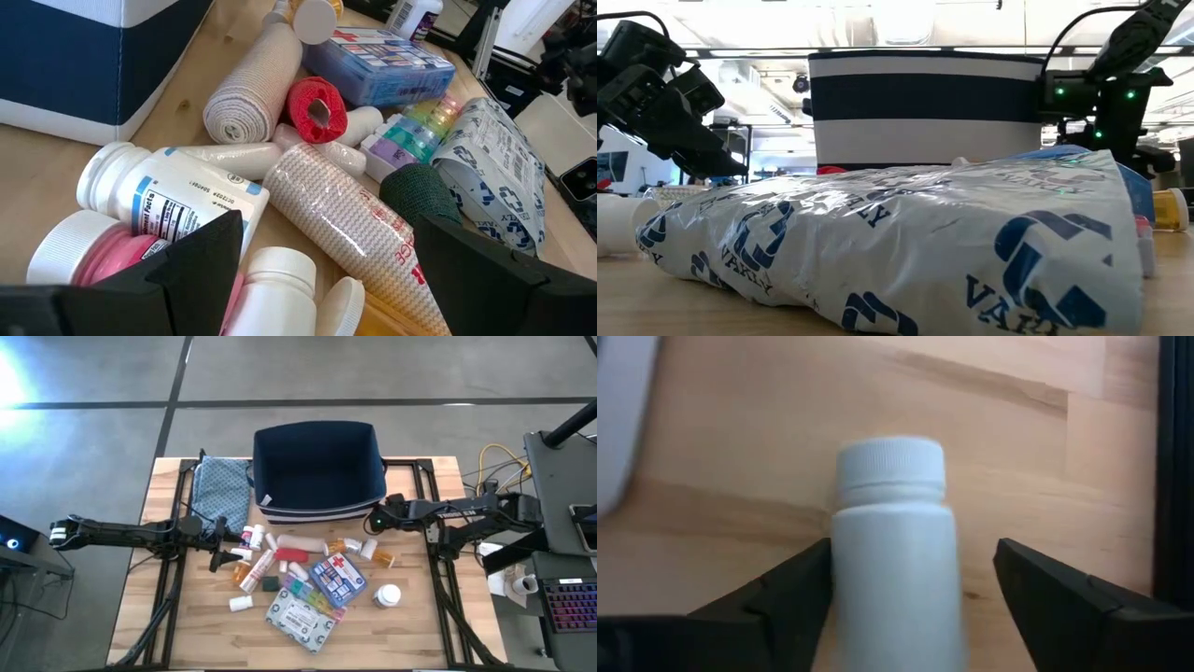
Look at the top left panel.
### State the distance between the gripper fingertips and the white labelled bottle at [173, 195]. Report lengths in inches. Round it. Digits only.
3

